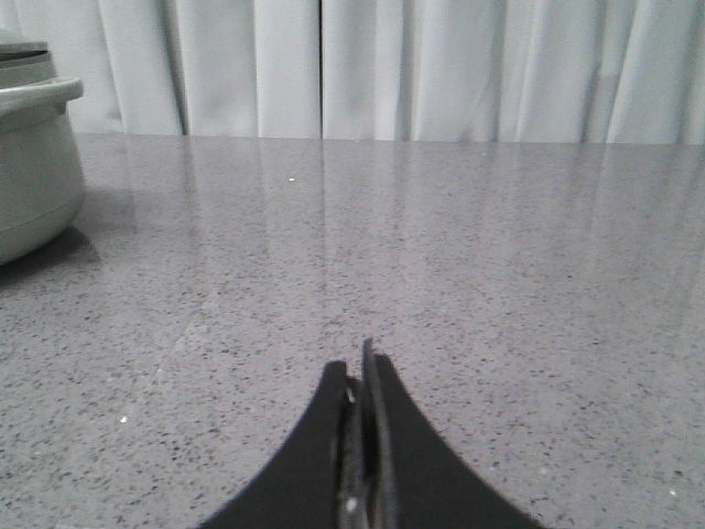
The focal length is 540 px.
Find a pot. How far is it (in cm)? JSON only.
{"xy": [42, 187], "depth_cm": 37.0}
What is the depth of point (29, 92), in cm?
32.3
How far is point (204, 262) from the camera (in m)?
0.40
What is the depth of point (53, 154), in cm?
37.6
